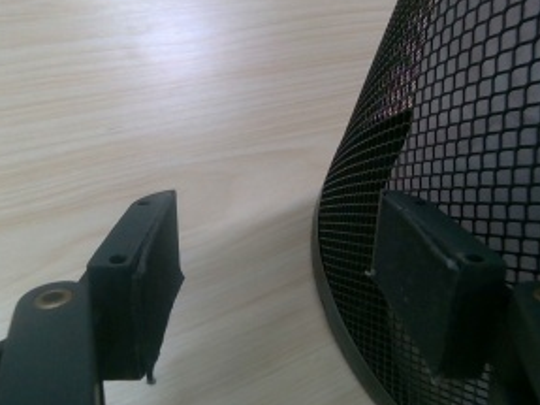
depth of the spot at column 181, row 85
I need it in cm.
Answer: The depth is 23.5 cm.
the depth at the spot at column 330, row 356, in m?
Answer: The camera is 0.169 m from the spot at column 330, row 356.
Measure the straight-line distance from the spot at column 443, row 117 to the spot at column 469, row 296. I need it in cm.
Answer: The distance is about 4.3 cm.
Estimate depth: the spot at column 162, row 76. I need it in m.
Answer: The depth is 0.236 m.
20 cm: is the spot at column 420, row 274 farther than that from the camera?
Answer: No
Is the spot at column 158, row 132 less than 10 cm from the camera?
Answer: No
